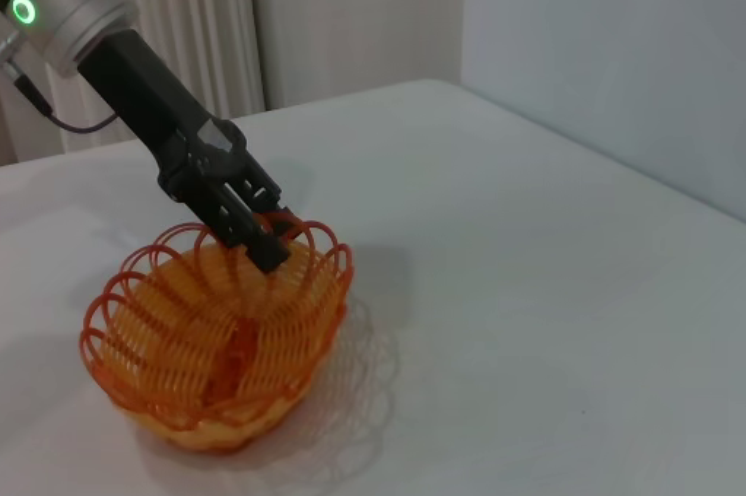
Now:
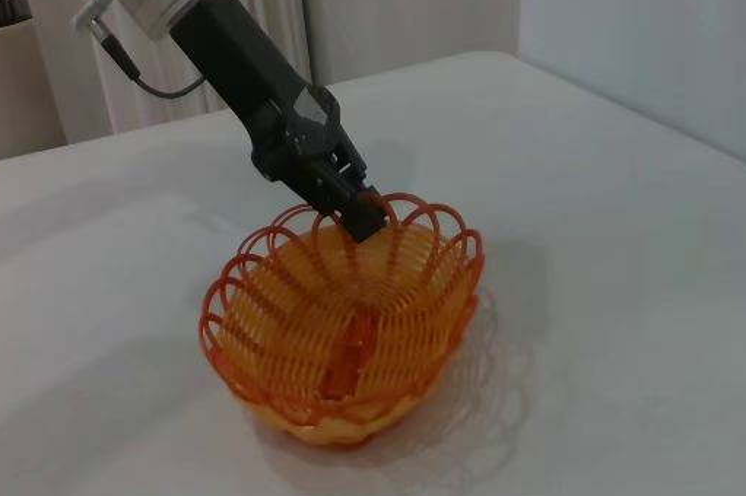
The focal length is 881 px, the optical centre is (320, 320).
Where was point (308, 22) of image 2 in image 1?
[262, 48]
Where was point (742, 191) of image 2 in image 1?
[665, 217]
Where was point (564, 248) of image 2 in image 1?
[496, 269]
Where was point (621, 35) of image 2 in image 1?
[554, 67]
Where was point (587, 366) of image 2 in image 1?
[514, 381]
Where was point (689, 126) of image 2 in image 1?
[618, 154]
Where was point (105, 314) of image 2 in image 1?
[48, 330]
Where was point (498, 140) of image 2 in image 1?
[438, 166]
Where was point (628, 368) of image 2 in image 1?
[552, 382]
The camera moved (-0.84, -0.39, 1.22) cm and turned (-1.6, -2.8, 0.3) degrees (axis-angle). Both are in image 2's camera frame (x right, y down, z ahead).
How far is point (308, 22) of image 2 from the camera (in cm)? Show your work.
In image 1: (262, 48)
Lens distortion: small
Corrected for the turn = (262, 48) rotated by (1.6, 2.8, -0.3) degrees = (303, 22)
Shift in x = 303 - 308 = -5 px, too small to triangulate
Depth by eye: about 172.5 cm
